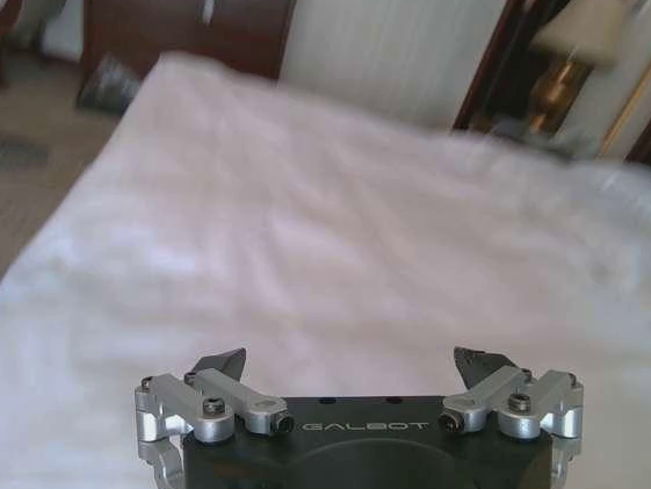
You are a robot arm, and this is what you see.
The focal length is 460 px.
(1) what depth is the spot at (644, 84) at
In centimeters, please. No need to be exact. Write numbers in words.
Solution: Two hundred twenty-one centimetres
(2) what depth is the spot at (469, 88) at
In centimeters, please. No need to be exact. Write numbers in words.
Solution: Three hundred seventy-five centimetres
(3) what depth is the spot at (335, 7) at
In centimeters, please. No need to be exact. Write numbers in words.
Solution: Three hundred twenty-eight centimetres
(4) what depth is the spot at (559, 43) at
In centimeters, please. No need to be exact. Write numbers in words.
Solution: Two hundred twenty-eight centimetres
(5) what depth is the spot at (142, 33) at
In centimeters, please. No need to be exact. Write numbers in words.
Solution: Two hundred seventy-one centimetres
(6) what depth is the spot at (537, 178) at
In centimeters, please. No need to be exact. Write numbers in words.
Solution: One hundred thirty-seven centimetres
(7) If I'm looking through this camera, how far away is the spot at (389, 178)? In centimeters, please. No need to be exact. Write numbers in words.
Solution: One hundred twelve centimetres
